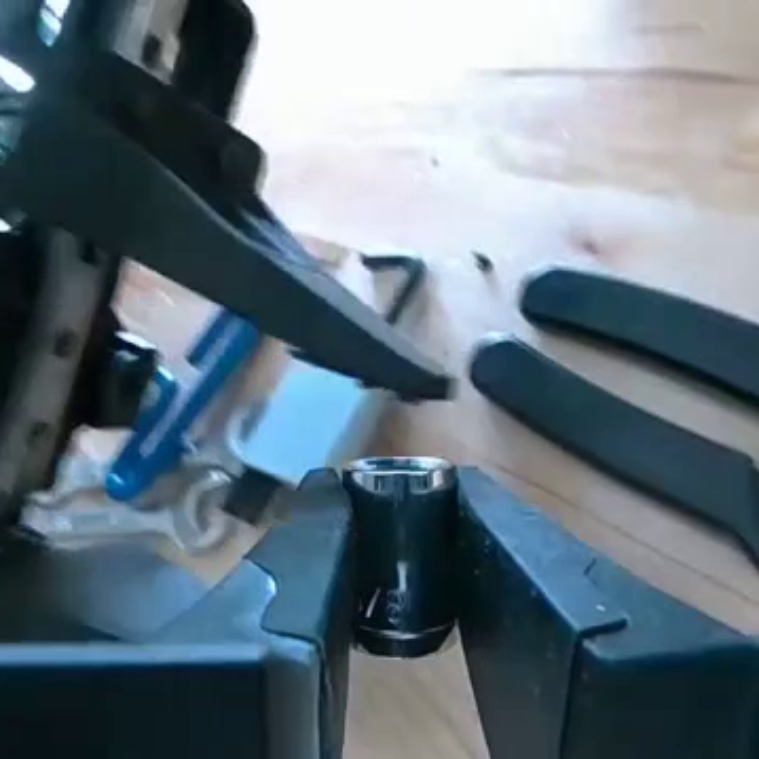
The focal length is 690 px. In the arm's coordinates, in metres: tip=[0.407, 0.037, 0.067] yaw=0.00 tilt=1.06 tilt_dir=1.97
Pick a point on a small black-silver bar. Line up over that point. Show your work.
Small black-silver bar: at (394, 554)
Going straight down, the gripper lands at: (403, 498)
Offset right in the image ≈ 0.004 m
Offset up in the image ≈ -0.014 m
Image right, in the arm's axes = (cos(yaw), sin(yaw)) = (cos(0.00), sin(0.00)) = (1.000, 0.000)
Image up, in the arm's axes = (-sin(yaw), cos(yaw)) = (0.000, 1.000)
Move = offset right * image right + offset up * image up = 0.004 * (1.000, 0.000) + (-0.014) * (0.000, 1.000) = (0.004, -0.014) m
Goal = tip + move = (0.407, 0.037) + (0.004, -0.014) = (0.411, 0.023) m
Length of the move = sqrt(0.004^2 + (-0.014)^2) = 0.015 m
Already lined up (within 0.02 m)? 0.015 < 0.02, so yes
